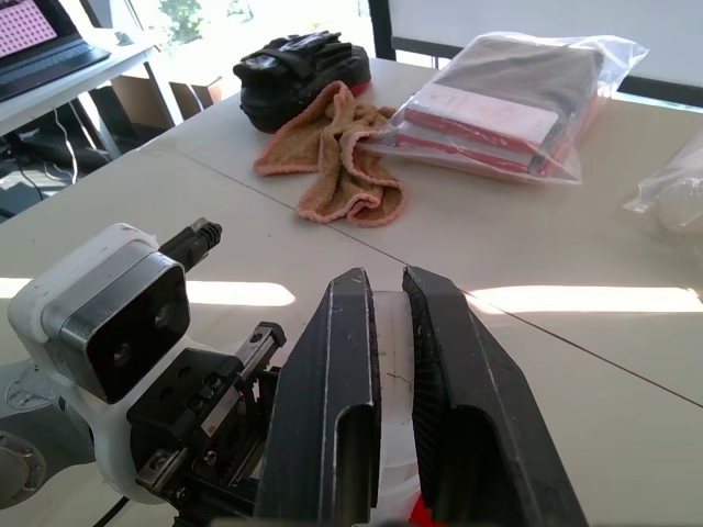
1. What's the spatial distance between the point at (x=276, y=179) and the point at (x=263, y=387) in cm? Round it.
43
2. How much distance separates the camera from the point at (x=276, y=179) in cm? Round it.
57
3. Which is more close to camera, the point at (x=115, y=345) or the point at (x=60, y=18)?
point at (x=115, y=345)
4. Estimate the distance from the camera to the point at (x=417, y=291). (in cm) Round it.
9
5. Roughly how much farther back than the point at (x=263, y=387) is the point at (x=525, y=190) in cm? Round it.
29
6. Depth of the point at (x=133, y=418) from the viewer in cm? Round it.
15
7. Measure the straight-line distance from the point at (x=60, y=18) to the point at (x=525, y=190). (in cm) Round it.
165
